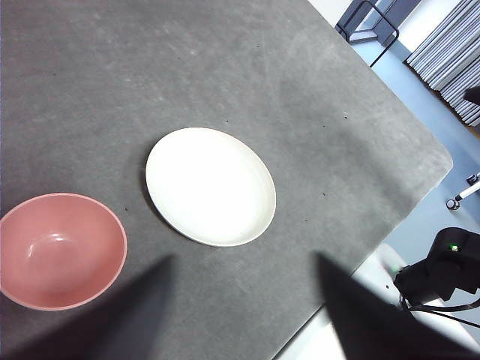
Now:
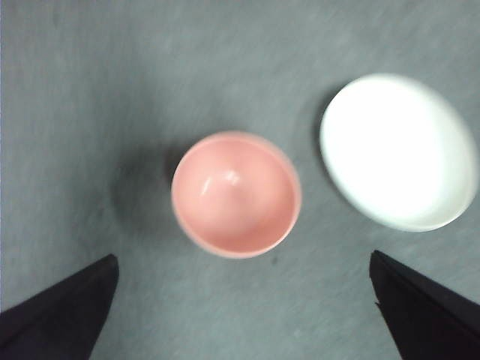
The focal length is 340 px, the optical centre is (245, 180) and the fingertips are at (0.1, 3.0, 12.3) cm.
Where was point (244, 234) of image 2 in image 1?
[76, 287]
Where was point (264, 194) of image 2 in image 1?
[94, 245]
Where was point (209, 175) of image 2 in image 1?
[33, 239]
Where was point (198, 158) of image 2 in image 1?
[17, 223]
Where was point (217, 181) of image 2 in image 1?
[42, 243]
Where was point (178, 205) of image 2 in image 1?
out of view
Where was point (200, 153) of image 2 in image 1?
[19, 217]
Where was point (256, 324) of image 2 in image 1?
out of view
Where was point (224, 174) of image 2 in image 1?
[50, 235]
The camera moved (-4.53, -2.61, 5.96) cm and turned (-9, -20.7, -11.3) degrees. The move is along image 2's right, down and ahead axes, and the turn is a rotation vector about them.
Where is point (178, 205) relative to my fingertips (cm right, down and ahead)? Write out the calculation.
Match in image 1: out of view, so can't triangulate
Depth ~ 30.6 cm
Right of the camera = (x - centre x) * depth / focal length = (178 - 245) * 30.6 / 340 = -6.0 cm
Down from the camera = (y - centre y) * depth / focal length = (205 - 180) * 30.6 / 340 = 2.2 cm
From the fingertips = (right, down, depth) - fingertips = (-6.0, 2.2, 30.6) - (0.1, 3.0, 12.3) = (-6.1, -0.8, 18.3) cm
Would the fingertips close on that exact spot? no
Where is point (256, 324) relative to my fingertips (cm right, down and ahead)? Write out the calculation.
Match in image 1: out of view, so can't triangulate
Depth ~ 33.5 cm
Right of the camera = (x - centre x) * depth / focal length = (256 - 245) * 33.5 / 340 = 1.1 cm
Down from the camera = (y - centre y) * depth / focal length = (324 - 180) * 33.5 / 340 = 14.2 cm
From the fingertips = (right, down, depth) - fingertips = (1.1, 14.2, 33.5) - (0.1, 3.0, 12.3) = (1.0, 11.2, 21.2) cm
Would the fingertips close on that exact spot? no
